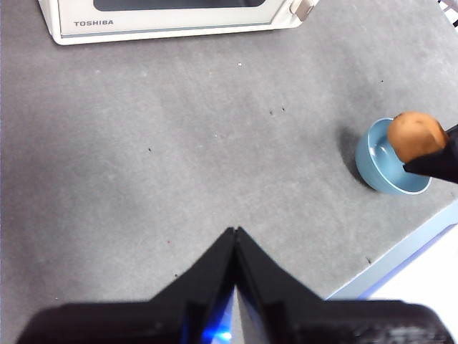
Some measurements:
Input: How far must I translate sideways so my jaws align with the potato?
Output: Roughly 20.2 centimetres to the right for the potato.
Input: How much more forward travel do the fingers need to be level with the potato?
Output: That'd be 24.8 centimetres.
